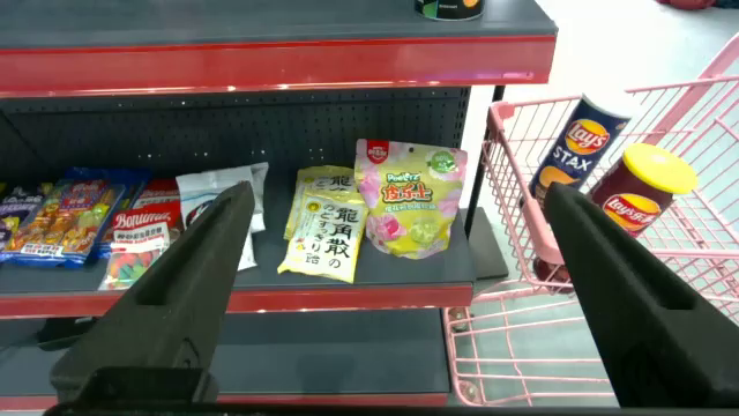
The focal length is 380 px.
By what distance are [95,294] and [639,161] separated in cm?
81.6

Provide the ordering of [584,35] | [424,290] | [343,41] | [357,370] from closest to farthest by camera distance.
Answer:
[343,41]
[424,290]
[357,370]
[584,35]

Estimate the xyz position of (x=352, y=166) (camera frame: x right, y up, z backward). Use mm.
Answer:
(-36, 93, -836)

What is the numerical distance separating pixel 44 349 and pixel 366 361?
848 millimetres

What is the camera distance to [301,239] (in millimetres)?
680

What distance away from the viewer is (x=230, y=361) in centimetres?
97.2

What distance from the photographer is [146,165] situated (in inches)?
32.75

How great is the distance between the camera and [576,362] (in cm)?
105.0

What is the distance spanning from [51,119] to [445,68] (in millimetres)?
809

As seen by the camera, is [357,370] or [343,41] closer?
[343,41]

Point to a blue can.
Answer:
(574, 146)

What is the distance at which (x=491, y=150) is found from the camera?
0.624 m

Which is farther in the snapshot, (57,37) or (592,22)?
(592,22)

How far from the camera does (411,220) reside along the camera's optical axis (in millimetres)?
631

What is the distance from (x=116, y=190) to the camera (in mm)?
768

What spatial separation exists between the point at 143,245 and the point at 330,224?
0.335m

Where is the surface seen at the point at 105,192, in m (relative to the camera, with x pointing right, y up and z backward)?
(-0.533, 0.035, -0.764)

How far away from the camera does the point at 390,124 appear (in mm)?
759

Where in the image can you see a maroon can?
(634, 190)
